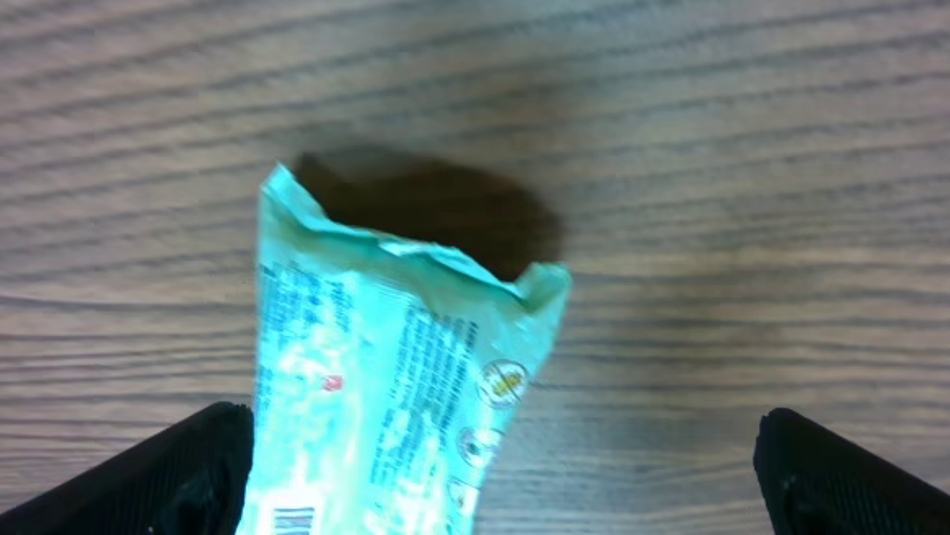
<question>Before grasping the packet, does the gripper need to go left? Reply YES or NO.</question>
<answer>YES</answer>
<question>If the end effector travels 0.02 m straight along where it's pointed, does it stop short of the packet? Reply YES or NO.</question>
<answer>YES</answer>
